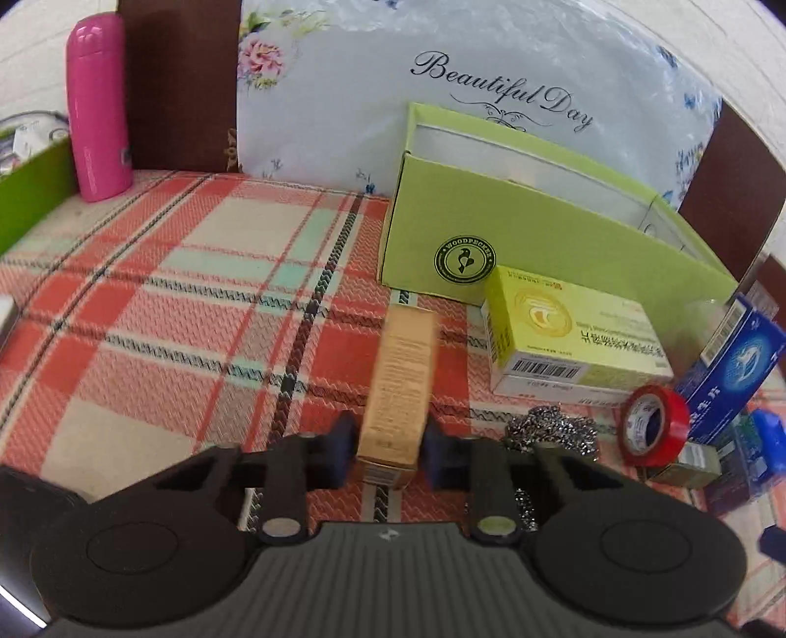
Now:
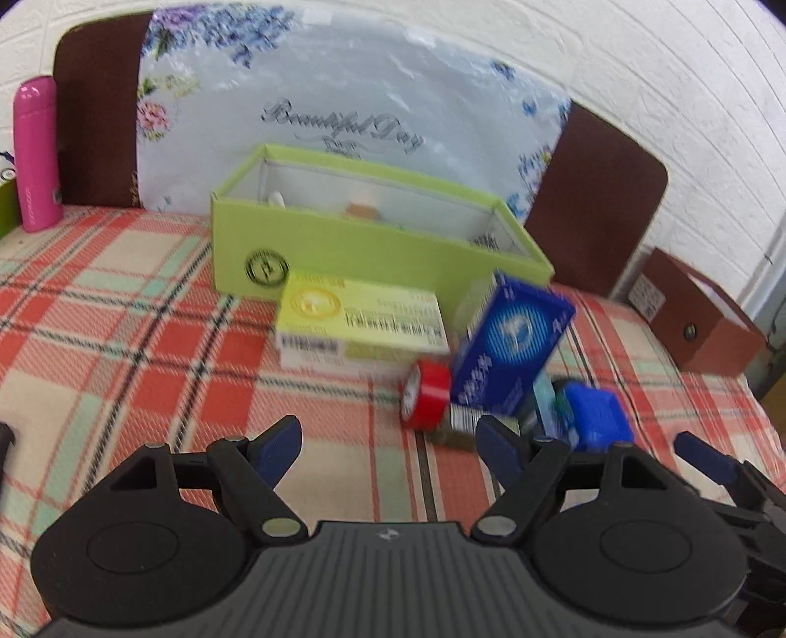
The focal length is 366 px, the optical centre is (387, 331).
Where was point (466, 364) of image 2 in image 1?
[698, 394]
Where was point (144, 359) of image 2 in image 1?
[299, 388]
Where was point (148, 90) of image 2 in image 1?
[255, 26]
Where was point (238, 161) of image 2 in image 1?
[376, 120]
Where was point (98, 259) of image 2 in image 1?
[195, 234]
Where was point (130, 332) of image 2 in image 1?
[267, 343]
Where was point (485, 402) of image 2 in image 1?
[699, 432]
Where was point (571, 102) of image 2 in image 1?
[721, 99]
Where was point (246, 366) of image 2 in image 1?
[452, 396]
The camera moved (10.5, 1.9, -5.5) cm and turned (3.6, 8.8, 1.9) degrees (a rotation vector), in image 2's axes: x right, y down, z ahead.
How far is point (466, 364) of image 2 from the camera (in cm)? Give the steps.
Same point in image 1: (698, 394)
Lens distortion: too large to triangulate
Depth ≈ 22.9 cm
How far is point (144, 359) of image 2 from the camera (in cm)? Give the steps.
Same point in image 1: (299, 388)
Lens distortion: too large to triangulate
Depth ≈ 21.8 cm
